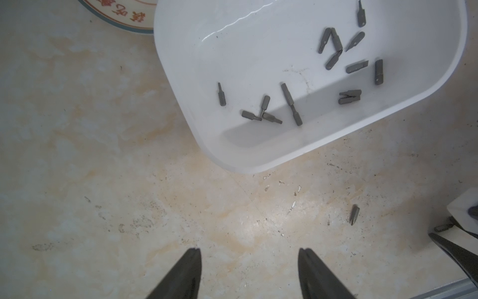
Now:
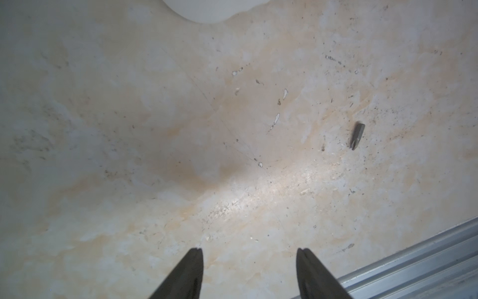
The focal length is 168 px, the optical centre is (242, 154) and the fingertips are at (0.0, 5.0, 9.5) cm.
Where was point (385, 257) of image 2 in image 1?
out of view
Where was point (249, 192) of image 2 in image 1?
[274, 253]
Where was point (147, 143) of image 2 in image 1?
[208, 222]
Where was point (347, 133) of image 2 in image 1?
[347, 213]
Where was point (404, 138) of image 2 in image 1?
[393, 215]
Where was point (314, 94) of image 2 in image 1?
[320, 188]
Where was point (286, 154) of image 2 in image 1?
[301, 228]
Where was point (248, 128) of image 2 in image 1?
[274, 211]
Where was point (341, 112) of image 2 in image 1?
[341, 198]
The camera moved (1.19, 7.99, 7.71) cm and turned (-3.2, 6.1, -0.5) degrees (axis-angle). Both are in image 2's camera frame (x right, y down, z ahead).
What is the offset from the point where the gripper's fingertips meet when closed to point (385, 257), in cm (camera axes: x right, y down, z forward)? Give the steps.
Match in image 1: out of view, so can't triangulate
Estimated depth ≈ 19.8 cm
Right of the camera ≈ 16.9 cm
Down from the camera ≈ 11.4 cm
Offset = (right, down, depth) - fingertips = (16.9, 11.4, 19.8) - (0.0, 5.0, 9.5) = (16.9, 6.4, 10.3) cm
Is that point where the fingertips would close? no
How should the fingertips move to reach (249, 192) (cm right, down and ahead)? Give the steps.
Match in image 1: (274, 253)
Lens distortion: small, but non-square pixels can throw off triangulation
Estimated depth ≈ 16.3 cm
Right of the camera ≈ 0.7 cm
Down from the camera ≈ 3.5 cm
Offset = (right, down, depth) - fingertips = (0.7, 3.5, 16.3) - (0.0, 5.0, 9.5) = (0.7, -1.5, 6.8) cm
Is that point where the fingertips would close? no
